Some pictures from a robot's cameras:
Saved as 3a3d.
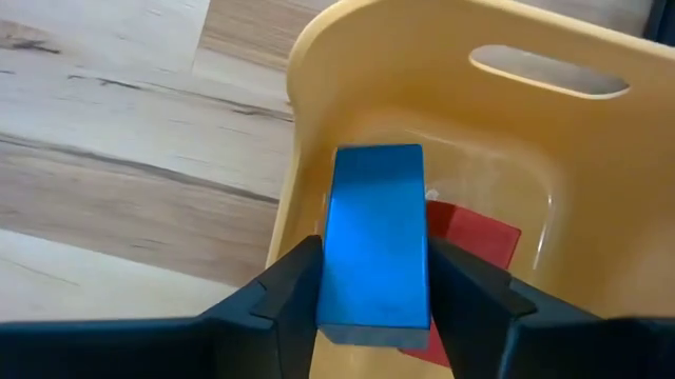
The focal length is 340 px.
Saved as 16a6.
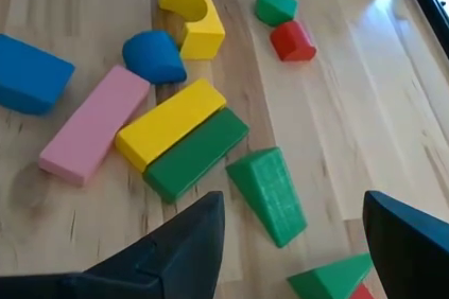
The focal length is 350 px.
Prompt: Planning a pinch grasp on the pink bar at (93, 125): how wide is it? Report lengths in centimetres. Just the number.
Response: 2.5

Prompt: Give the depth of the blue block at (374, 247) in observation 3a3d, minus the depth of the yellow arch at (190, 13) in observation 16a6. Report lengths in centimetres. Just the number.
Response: -17.8

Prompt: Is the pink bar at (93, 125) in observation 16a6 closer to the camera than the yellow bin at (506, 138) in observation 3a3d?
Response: No

